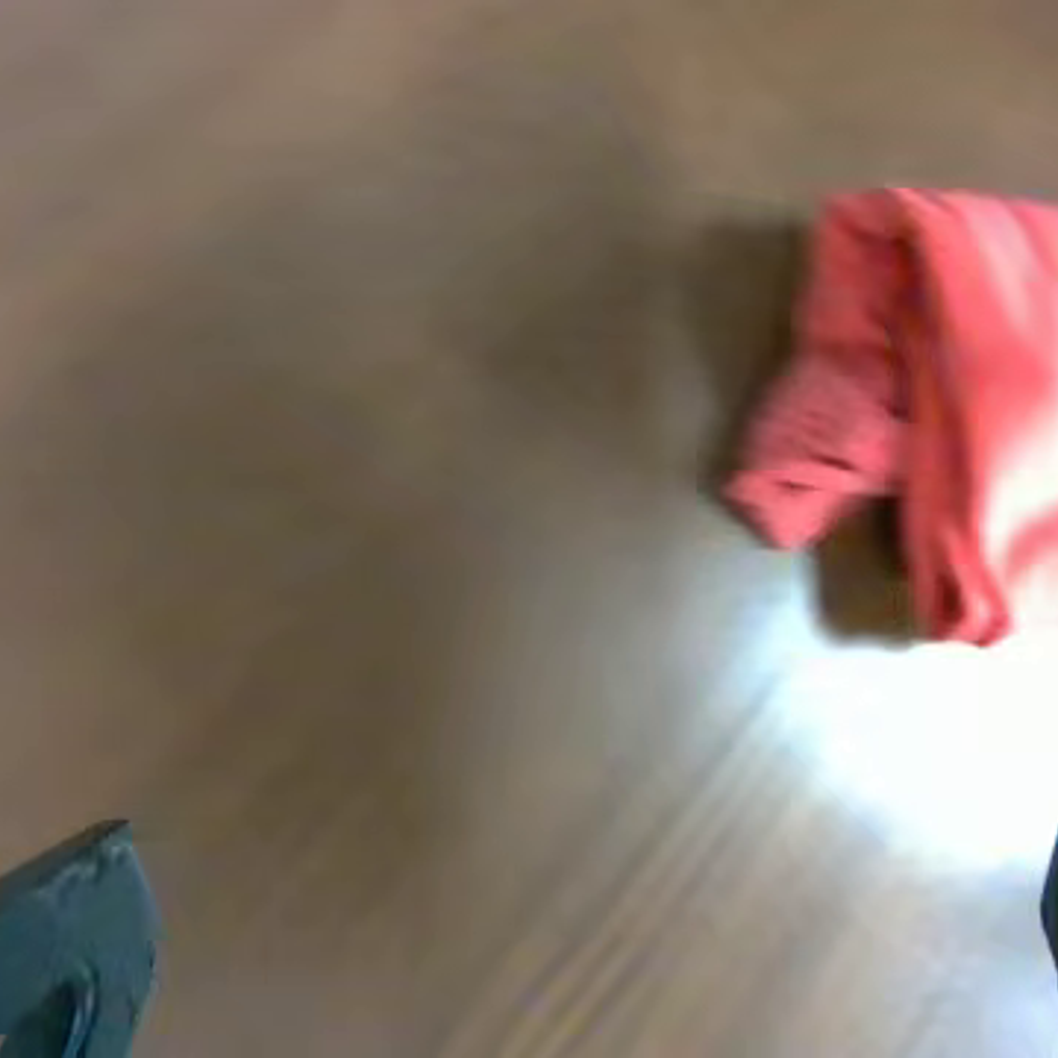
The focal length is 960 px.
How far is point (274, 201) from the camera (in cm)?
32.5
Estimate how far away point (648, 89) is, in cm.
38.6
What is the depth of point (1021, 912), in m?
0.381
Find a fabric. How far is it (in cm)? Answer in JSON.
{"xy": [1030, 380], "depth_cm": 34.8}
